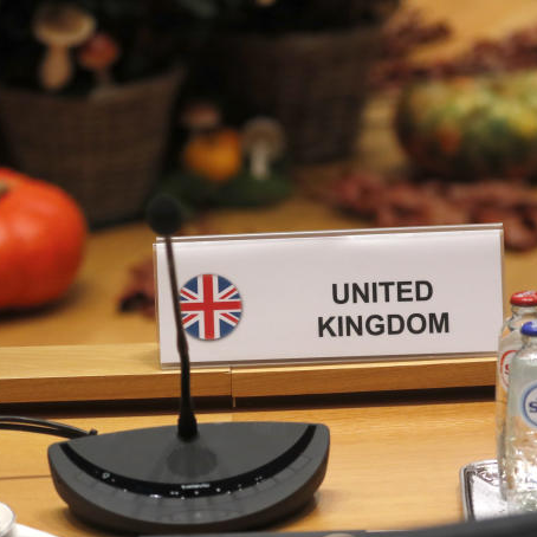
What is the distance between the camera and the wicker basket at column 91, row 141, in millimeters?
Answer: 3312 mm
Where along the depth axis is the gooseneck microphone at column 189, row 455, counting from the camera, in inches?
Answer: 61.7 in
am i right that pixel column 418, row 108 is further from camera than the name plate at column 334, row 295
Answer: yes
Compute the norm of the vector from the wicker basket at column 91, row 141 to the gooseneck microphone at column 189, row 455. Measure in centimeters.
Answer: 182.0 cm
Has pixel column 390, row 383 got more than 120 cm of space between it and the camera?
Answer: yes
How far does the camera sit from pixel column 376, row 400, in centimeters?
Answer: 178.0 cm
